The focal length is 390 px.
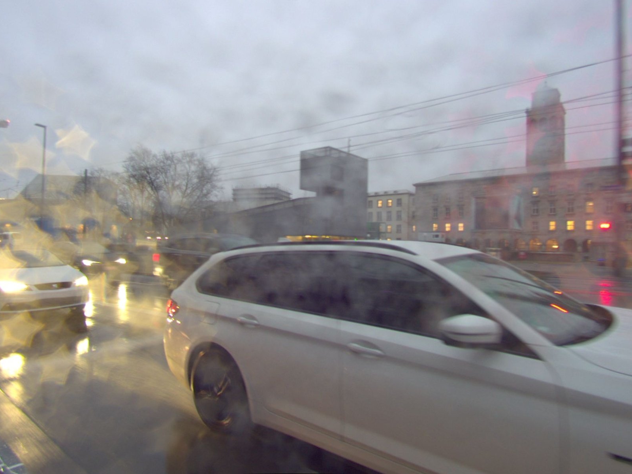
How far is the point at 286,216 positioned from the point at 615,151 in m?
39.7

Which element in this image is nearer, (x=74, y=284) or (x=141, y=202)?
(x=74, y=284)

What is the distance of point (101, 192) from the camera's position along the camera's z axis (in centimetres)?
2341

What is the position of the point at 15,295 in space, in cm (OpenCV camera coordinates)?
(-579, 110, 731)

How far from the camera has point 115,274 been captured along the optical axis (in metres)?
14.9

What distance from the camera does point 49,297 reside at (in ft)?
25.3

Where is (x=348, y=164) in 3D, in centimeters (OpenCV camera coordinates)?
(438, -942, 5278)

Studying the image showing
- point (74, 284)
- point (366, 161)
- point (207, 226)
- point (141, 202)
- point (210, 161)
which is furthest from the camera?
point (141, 202)

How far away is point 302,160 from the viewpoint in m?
51.5

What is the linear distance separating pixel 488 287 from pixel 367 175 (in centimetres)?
5416

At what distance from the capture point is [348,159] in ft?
173

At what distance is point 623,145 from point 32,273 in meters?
22.5

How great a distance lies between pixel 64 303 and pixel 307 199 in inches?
1714

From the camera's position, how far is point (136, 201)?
6907 centimetres

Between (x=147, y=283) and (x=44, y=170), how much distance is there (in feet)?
56.3

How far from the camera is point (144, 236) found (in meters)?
69.8

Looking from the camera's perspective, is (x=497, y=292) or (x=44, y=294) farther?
(x=44, y=294)

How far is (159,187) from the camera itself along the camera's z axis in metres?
71.7

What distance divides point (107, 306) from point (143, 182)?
61.6 metres

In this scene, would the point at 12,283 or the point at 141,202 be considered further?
the point at 141,202

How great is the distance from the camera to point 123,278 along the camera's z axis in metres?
15.0

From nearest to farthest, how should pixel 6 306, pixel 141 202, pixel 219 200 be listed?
pixel 6 306, pixel 219 200, pixel 141 202

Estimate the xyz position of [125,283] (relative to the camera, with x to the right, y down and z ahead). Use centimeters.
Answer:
(-728, 170, 1472)
